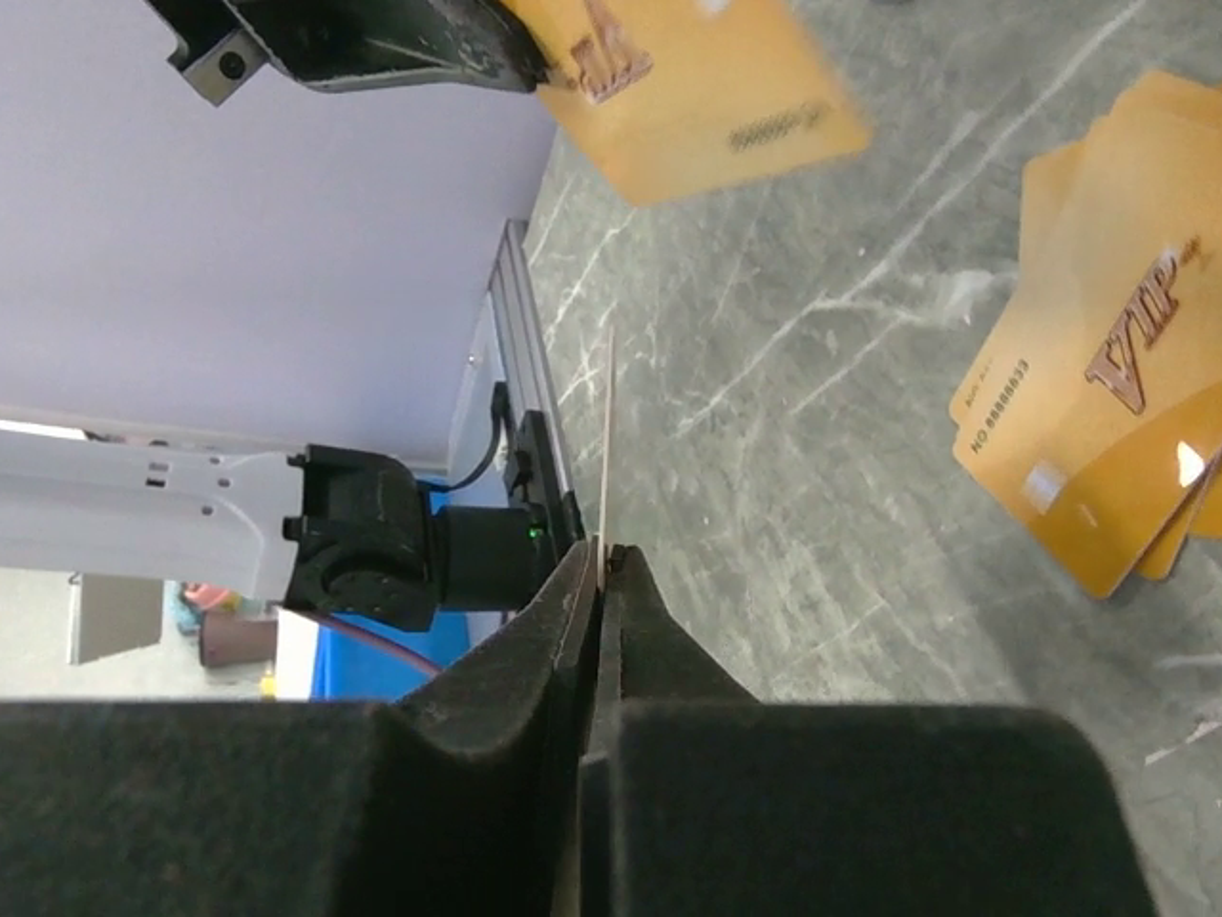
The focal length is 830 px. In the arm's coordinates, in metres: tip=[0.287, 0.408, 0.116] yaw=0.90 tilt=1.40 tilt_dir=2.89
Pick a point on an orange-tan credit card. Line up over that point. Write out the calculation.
Orange-tan credit card: pixel (1217, 234)
Where the gripper would land: (1030, 581)
Offset right in the picture ≈ 0.055 m
Offset up in the picture ≈ 0.058 m
Picture right, in the arm's axes = (cos(yaw), sin(yaw)) = (cos(0.90), sin(0.90)) = (0.622, 0.783)
Picture up, in the arm's axes = (-sin(yaw), cos(yaw)) = (-0.783, 0.622)
Move = offset right × picture right + offset up × picture up = 0.055 × (0.622, 0.783) + 0.058 × (-0.783, 0.622) = (-0.011, 0.079) m
New position = tip + move = (0.287, 0.408) + (-0.011, 0.079) = (0.276, 0.487) m
Length of the move = √((-0.011)² + 0.079²) = 0.080 m
Lined up already (within 0.02 m)? 0.080 ≥ 0.02, so no
